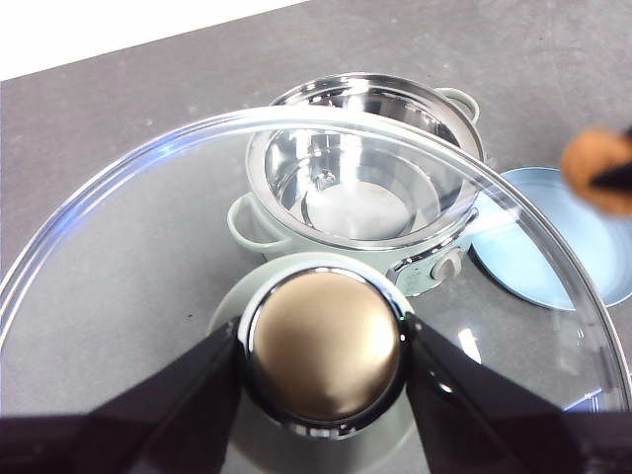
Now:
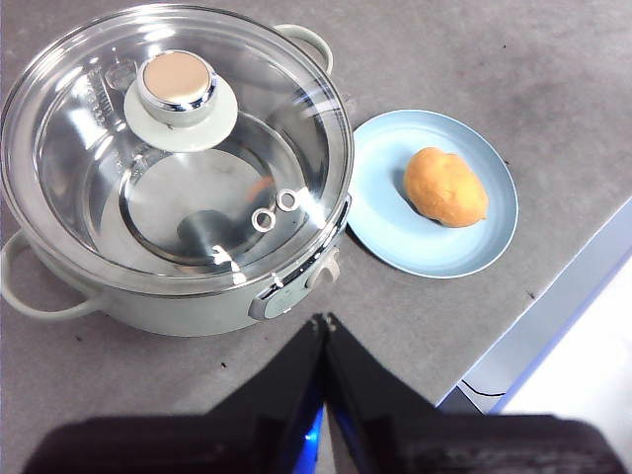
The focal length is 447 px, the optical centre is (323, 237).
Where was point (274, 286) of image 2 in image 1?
[404, 261]
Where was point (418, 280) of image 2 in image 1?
[534, 310]
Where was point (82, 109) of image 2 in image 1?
[298, 134]
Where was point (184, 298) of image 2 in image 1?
[341, 250]
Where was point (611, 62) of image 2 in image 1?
out of view
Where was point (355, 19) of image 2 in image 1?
[505, 100]
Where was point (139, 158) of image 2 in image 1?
[322, 176]
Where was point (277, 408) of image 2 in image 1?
on the gripper
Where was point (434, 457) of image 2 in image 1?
on the gripper
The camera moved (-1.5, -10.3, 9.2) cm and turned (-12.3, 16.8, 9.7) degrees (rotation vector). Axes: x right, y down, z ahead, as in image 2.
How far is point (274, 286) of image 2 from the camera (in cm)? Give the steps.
In image 1: (404, 261)
Lens distortion: small
Corrected for the turn = (404, 261) rotated by (12.3, -16.8, -9.7) degrees = (267, 161)
Parallax in y = 161 - 286 = -125 px
Pixels from centre = 161 - 237 = -76 px
Depth = (focal length · move down - pixels from centre · move ahead) / parallax = (447 · (-10.3) - (-76) · 9.2) / (-125) = (-4604.1 - (-699.2)) / (-125) = -3904.9 / (-125) = 31.2 cm
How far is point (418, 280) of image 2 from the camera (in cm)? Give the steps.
In image 1: (534, 310)
Lens distortion: small
Corrected for the turn = (534, 310) rotated by (12.3, -16.8, -9.7) degrees = (390, 188)
Parallax in y = 188 - 280 = -92 px
Pixels from centre = 188 - 237 = -49 px
Depth = (focal length · move down - pixels from centre · move ahead) / parallax = (447 · (-10.3) - (-49) · 9.2) / (-92) = (-4604.1 - (-450.8)) / (-92) = -4153.3 / (-92) = 45.1 cm
